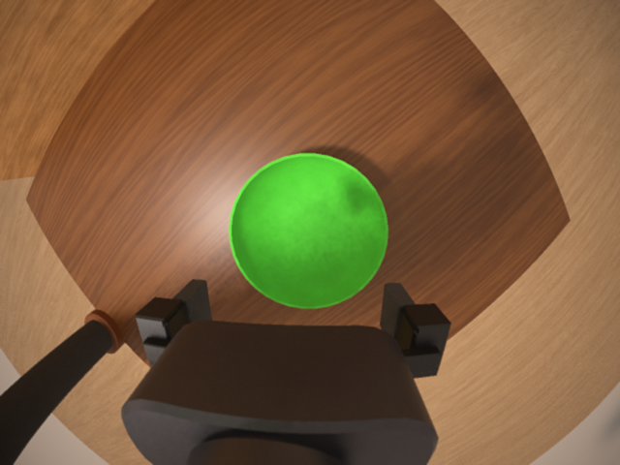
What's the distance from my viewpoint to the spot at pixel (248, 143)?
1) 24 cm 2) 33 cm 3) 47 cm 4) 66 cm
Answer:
2)
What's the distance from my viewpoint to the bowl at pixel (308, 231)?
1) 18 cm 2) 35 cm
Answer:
2)
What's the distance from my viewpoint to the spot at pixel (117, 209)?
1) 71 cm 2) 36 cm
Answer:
2)
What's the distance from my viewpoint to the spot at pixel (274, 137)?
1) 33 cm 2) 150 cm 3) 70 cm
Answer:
1)
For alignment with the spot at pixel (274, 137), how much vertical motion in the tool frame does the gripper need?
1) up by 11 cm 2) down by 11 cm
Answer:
1)
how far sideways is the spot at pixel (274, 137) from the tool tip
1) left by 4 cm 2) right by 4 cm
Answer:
1)
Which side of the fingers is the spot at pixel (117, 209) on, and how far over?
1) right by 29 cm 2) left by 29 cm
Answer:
2)
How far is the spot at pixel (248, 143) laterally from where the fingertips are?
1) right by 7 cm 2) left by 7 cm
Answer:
2)
